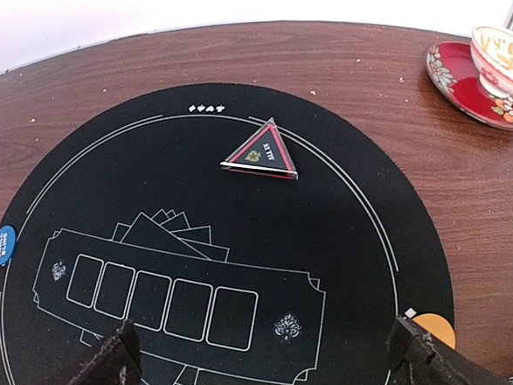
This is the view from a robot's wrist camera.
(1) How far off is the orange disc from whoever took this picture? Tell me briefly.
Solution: Approximately 181 mm.
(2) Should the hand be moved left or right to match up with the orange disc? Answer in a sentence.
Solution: The answer is right.
